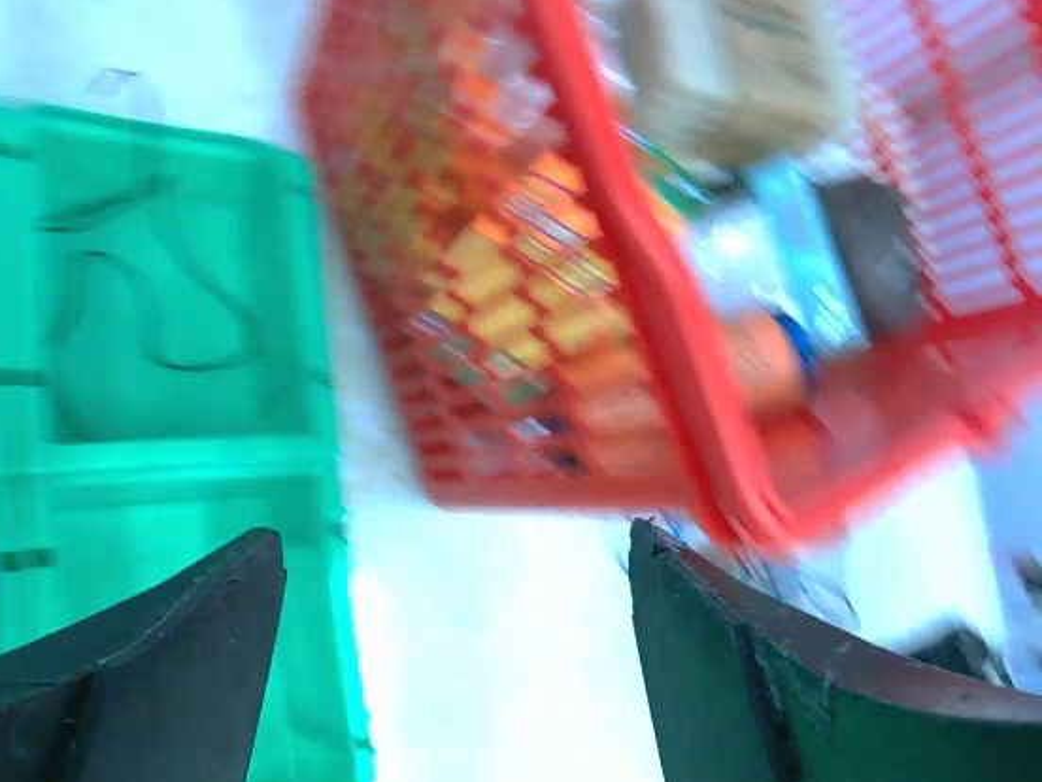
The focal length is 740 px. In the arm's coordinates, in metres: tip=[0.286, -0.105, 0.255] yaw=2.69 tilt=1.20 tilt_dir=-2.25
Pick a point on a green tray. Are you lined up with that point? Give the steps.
Green tray: at (4, 465)
Going straight down, the gripper lands at: (205, 600)
Offset right in the image: about -0.087 m
Offset up in the image: about 0.038 m
Image right, in the arm's axes = (cos(yaw), sin(yaw)) = (cos(2.69), sin(2.69)) = (-0.900, 0.436)
Image up, in the arm's axes = (-sin(yaw), cos(yaw)) = (-0.436, -0.900)
Move = offset right * image right + offset up * image up = -0.087 * (-0.900, 0.436) + 0.038 * (-0.436, -0.900) = (0.062, -0.072) m
New position = tip + move = (0.286, -0.105) + (0.062, -0.072) = (0.348, -0.177) m
Length of the move = sqrt(0.062^2 + (-0.072)^2) = 0.095 m
Lined up (within 0.02 m)? 0.095 >= 0.02, so no
